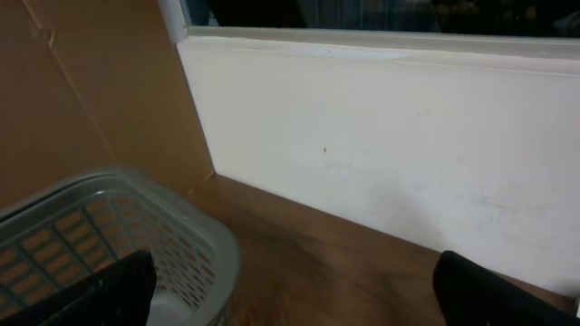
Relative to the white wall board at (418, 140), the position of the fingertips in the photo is lower.
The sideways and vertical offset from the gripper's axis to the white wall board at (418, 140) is 7.9 in to the right and 3.9 in down.
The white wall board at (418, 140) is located 16.8 in from the end effector's fingertips.
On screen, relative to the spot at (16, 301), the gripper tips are higher.
